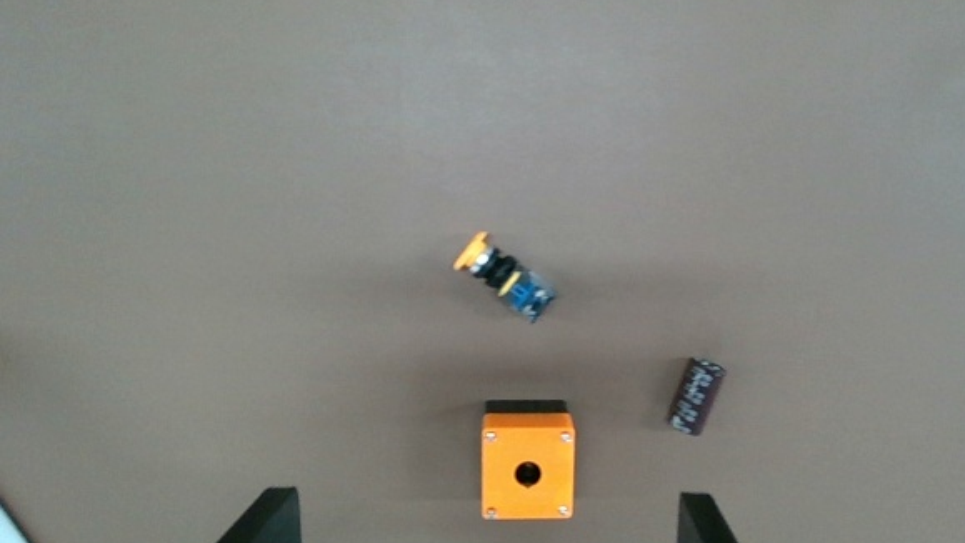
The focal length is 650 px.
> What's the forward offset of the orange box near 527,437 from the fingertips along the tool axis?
The orange box near 527,437 is 33 centimeters ahead.
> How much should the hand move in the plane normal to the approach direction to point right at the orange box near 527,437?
It's 1 centimeter right and 11 centimeters down in the gripper's frame.
